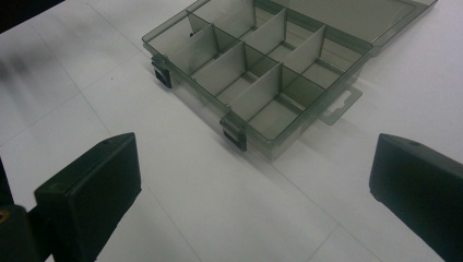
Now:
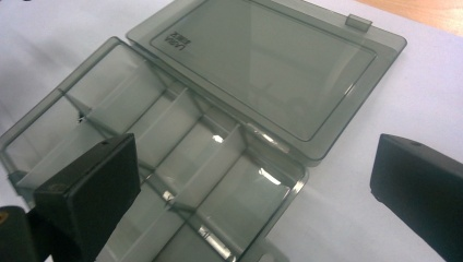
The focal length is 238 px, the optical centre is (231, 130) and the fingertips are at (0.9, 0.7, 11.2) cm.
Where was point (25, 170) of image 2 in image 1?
[165, 55]
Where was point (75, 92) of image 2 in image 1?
[199, 13]
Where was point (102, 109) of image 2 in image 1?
[222, 20]
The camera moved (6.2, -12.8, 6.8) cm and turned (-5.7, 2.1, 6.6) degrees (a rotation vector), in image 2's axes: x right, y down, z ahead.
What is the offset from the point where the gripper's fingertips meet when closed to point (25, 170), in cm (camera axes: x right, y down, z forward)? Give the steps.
Match in image 1: (165, 55)
Lens distortion: small
With the camera's turn undone = (165, 55) rotated by (5.7, -2.1, -6.6) degrees = (143, 36)
Parallax in y = 36 - 170 = -134 px
Pixels from centre = 36 - 130 = -94 px
Depth = (focal length * move down - pixels from centre * move ahead) / parallax = (238 * (-12.8) - (-94) * 6.8) / (-134) = (-3046.4 - (-639.2)) / (-134) = -2407.2 / (-134) = 18.0 cm
Right of the camera = (x - centre x) * depth / focal length = (25 - 231) * 18.0 / 238 = -15.6 cm
Down from the camera = (y - centre y) * depth / focal length = (170 - 130) * 18.0 / 238 = 3.0 cm
Offset = (right, down, depth) - fingertips = (-15.6, 3.0, 18.0) - (0.9, 0.7, 11.2) = (-16.5, 2.3, 6.8) cm
Between the fingers? no
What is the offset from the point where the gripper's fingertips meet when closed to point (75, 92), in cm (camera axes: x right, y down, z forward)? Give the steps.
Match in image 1: (199, 13)
Lens distortion: small
With the camera's turn undone = (199, 13) rotated by (5.7, -2.1, -6.6) degrees = (172, -14)
Parallax in y = -14 - 92 = -106 px
Pixels from centre = -14 - 130 = -144 px
Depth = (focal length * move down - pixels from centre * move ahead) / parallax = (238 * (-12.8) - (-144) * 6.8) / (-106) = (-3046.4 - (-979.2)) / (-106) = -2067.2 / (-106) = 19.5 cm
Right of the camera = (x - centre x) * depth / focal length = (75 - 231) * 19.5 / 238 = -12.8 cm
Down from the camera = (y - centre y) * depth / focal length = (92 - 130) * 19.5 / 238 = -3.1 cm
Offset = (right, down, depth) - fingertips = (-12.8, -3.1, 19.5) - (0.9, 0.7, 11.2) = (-13.7, -3.8, 8.3) cm
Between the fingers? no
